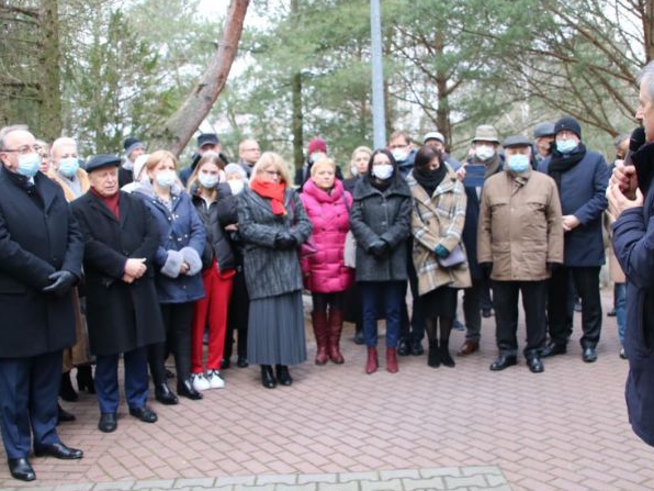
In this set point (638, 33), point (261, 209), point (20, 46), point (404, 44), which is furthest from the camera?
point (404, 44)

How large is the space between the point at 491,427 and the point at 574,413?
76 centimetres

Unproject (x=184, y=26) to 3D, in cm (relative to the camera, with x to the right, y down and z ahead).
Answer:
(-435, -669, 2243)

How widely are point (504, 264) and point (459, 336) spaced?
1.96 m

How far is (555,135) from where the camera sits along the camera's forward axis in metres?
7.48

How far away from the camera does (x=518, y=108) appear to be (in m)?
20.9

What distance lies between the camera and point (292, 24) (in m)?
18.7

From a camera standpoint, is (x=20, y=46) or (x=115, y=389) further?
(x=20, y=46)

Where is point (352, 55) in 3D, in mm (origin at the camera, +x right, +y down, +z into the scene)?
(681, -4985, 19102)

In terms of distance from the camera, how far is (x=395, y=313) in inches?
281

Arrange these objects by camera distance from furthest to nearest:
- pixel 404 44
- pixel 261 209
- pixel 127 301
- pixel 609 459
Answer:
pixel 404 44, pixel 261 209, pixel 127 301, pixel 609 459

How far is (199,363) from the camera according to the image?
6.83m

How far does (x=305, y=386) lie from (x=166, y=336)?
4.42ft

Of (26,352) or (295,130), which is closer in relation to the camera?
(26,352)

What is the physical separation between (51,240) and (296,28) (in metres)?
14.7

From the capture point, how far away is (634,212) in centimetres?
288

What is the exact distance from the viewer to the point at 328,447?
504 cm

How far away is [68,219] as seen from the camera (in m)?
5.08

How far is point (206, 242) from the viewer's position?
6499 millimetres

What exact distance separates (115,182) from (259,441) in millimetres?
2225

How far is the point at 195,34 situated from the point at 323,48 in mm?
4851

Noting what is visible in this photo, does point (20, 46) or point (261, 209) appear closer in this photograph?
point (261, 209)

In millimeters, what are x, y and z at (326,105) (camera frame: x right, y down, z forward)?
(-11, -3863, 20182)
